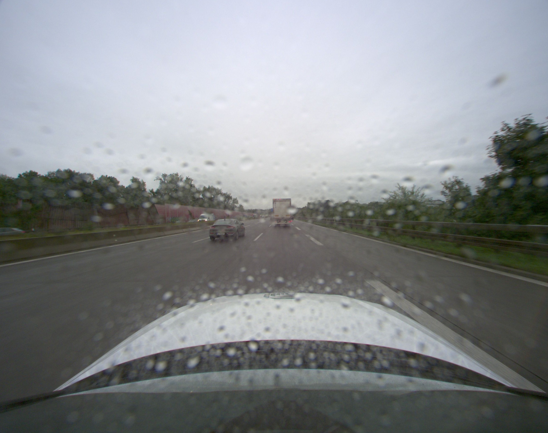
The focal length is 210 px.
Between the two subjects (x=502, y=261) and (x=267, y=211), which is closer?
(x=502, y=261)

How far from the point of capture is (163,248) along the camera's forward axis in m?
10.3

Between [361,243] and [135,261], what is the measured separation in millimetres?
10161

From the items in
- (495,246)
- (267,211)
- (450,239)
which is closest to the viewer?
(495,246)

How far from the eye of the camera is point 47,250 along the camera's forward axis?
9.02 metres

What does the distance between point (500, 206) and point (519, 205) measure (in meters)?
1.02

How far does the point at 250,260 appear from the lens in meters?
7.18

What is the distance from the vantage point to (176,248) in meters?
10.3

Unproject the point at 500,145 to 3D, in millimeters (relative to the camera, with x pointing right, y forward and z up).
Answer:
(10604, 9781, 3266)

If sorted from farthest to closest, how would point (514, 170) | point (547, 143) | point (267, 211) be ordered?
point (267, 211) → point (514, 170) → point (547, 143)

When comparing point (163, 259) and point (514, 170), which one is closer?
point (163, 259)

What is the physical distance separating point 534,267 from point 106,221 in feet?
161

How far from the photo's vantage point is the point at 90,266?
6.75 meters

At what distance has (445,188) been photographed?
556 inches

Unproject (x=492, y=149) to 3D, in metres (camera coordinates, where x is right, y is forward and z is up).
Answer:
(10.15, 9.69, 3.06)

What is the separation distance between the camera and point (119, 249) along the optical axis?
10.6 metres

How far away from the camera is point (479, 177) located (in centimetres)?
1171

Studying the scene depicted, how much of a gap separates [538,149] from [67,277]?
56.2 feet

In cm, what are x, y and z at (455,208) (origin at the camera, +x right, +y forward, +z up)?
(1179, 1364, 47)

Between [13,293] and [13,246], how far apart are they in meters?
5.90

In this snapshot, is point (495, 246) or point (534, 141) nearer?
point (495, 246)

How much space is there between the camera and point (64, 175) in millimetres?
66956

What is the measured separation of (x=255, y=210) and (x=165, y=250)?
18.3m
